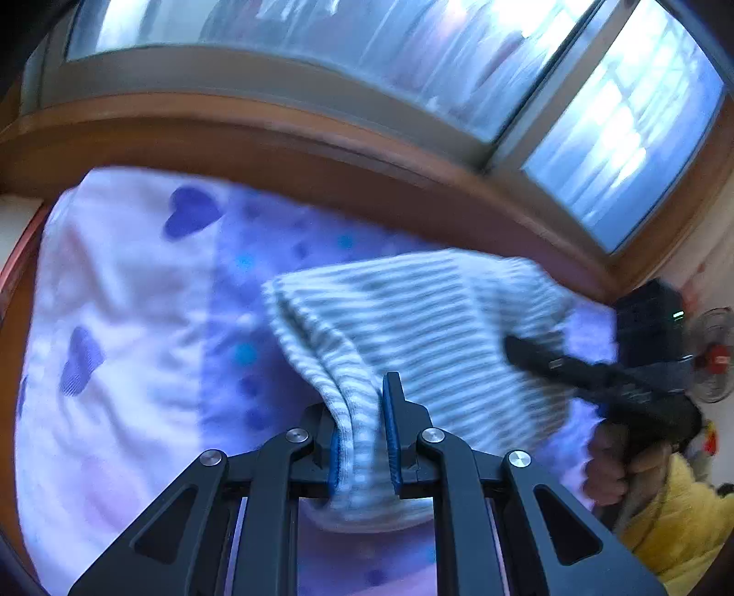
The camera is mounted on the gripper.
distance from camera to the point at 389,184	0.22 m
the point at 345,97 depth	0.24 m
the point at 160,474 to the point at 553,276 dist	0.56 m
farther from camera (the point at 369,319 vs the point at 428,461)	the point at 369,319
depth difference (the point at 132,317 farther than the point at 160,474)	0.04 m
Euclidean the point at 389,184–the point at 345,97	0.13 m
